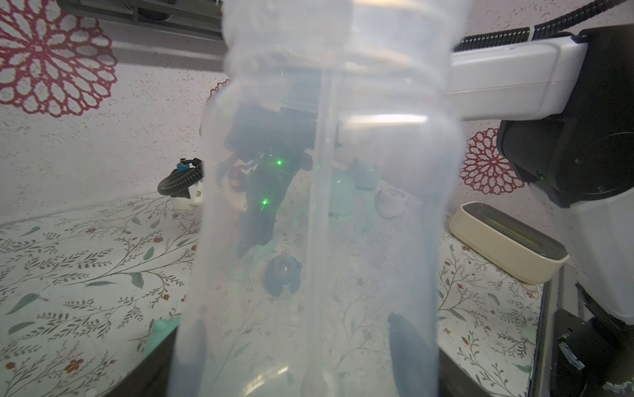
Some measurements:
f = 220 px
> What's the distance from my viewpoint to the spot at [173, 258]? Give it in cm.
39.2
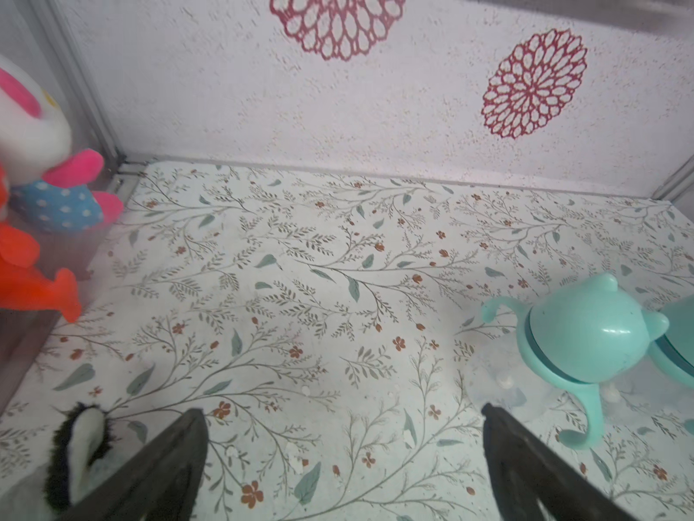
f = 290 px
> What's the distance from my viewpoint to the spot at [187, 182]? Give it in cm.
48.6
